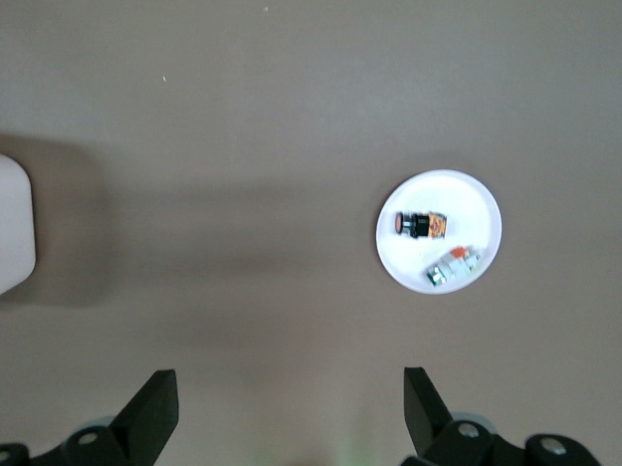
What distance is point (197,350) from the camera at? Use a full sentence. Point (197,350) lies at roughly 0.628 m from the camera.
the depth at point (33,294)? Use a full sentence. The camera is separated from point (33,294) by 0.608 m.
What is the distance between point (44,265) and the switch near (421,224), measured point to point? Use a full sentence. The distance from point (44,265) to the switch near (421,224) is 0.576 m.
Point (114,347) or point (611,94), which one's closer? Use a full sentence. Point (611,94) and point (114,347) differ in depth, and the closer of them is point (611,94).
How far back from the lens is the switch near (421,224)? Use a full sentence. The switch near (421,224) is at a depth of 0.547 m.
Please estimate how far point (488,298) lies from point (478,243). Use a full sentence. Taking depth into account, point (488,298) and point (478,243) are 0.095 m apart.
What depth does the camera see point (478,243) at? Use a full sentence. The camera's distance to point (478,243) comes out to 0.574 m.
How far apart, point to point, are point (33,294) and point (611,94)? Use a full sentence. From point (33,294) to point (611,94) it is 0.908 m.
